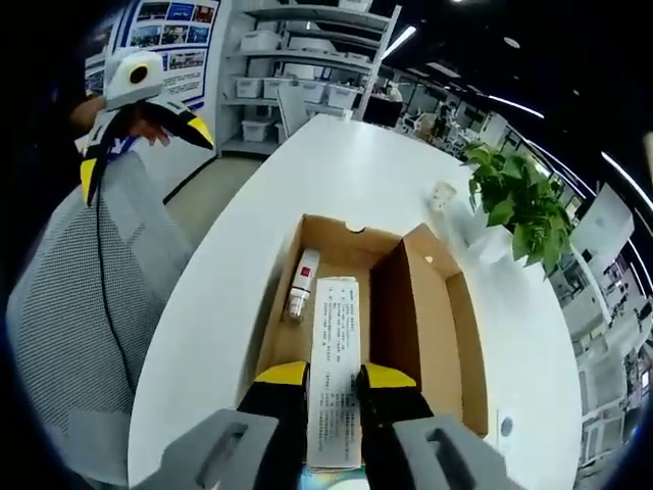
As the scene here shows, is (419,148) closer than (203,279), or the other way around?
(203,279)

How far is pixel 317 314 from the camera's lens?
0.122 meters

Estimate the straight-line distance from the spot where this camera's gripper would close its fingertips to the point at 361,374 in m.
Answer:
0.026

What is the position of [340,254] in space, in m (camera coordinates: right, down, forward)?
(0.007, -0.014, 0.347)

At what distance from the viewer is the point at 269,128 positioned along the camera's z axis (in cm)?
203.2

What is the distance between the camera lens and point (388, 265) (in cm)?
33.2

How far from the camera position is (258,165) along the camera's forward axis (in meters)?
2.051

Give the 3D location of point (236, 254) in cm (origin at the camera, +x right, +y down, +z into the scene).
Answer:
(-16.6, -1.5, 33.1)

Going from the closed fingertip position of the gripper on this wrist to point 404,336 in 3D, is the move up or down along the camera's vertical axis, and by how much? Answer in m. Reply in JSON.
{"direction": "down", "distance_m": 0.029}

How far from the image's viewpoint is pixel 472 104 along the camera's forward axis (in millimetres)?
3970

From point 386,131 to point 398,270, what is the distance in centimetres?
133.4

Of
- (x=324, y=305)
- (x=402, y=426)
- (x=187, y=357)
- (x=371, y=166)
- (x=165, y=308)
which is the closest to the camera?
(x=402, y=426)

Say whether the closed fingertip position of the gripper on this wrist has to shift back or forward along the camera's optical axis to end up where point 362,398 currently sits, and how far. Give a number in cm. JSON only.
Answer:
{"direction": "back", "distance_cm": 3.9}

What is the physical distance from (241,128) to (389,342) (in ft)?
9.820

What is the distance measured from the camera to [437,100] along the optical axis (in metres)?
4.197

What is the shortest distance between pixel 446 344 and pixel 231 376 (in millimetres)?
292

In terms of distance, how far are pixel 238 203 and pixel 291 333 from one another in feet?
0.990

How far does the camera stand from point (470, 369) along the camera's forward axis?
25.7 cm

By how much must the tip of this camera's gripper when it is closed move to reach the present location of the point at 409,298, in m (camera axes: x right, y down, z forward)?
(0.078, -0.013, 0.122)

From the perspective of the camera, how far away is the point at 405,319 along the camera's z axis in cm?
24.3

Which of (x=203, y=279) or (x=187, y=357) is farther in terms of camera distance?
(x=203, y=279)

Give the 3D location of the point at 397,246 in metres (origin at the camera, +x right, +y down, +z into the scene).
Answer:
(0.094, -0.026, 0.320)

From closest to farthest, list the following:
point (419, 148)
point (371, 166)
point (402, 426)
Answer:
point (402, 426), point (371, 166), point (419, 148)

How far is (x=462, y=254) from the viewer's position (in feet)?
1.607

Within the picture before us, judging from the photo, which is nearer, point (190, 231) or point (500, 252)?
point (500, 252)

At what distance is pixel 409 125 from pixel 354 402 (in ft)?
18.460

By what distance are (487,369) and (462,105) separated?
6937mm
